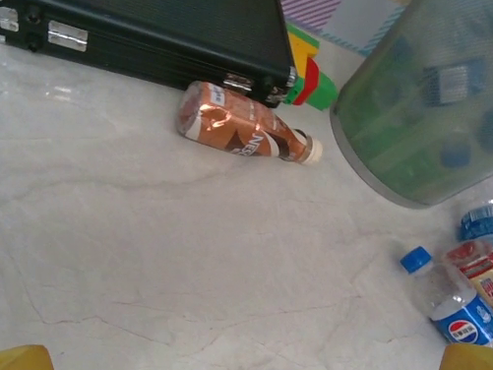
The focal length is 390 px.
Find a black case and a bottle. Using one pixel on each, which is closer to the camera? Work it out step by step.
Black case: pixel (174, 34), depth ≈ 36.5 cm
Bottle: pixel (443, 293), depth ≈ 40.7 cm
Compare the depths: 36.5 < 40.7
Closer to the camera: black case
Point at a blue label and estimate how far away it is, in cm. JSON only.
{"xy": [474, 325], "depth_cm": 39.1}
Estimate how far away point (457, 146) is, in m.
0.41
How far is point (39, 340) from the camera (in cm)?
26.4
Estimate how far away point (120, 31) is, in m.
0.35
